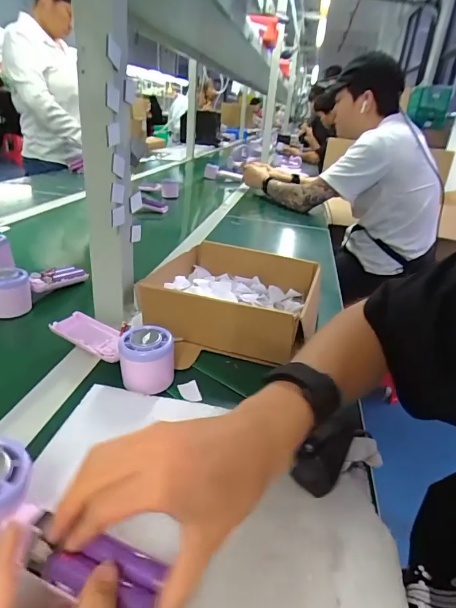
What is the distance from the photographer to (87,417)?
1.214ft

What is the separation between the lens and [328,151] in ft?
7.170

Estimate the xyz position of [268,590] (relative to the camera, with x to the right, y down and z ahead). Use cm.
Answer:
(2.6, 18.2, 25.2)

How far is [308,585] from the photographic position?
25.5cm

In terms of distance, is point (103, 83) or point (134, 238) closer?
point (103, 83)

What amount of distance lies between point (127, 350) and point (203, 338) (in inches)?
4.71

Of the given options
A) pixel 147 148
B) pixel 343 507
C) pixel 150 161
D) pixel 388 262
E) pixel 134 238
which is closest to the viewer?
pixel 343 507

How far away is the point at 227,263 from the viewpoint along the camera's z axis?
646 mm

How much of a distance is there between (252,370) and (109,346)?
0.548ft

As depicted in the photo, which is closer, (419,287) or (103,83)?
(419,287)

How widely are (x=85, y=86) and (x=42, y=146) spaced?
4.428 feet

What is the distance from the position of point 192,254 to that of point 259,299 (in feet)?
0.431

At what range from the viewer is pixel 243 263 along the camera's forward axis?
2.114ft

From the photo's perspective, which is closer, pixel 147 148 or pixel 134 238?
pixel 134 238

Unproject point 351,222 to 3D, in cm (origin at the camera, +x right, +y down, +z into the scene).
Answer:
(46.8, -30.9, 149.6)

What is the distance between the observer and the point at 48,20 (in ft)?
4.995

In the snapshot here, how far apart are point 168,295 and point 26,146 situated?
1467mm

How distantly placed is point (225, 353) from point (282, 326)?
8.4cm

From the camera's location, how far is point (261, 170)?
4.776 ft

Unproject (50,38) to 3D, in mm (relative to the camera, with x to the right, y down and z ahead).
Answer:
(-640, -957, 1426)

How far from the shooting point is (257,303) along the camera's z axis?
0.601 m

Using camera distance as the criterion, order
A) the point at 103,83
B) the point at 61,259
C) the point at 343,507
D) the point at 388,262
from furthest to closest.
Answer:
the point at 61,259, the point at 388,262, the point at 103,83, the point at 343,507

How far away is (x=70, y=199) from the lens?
114.5cm
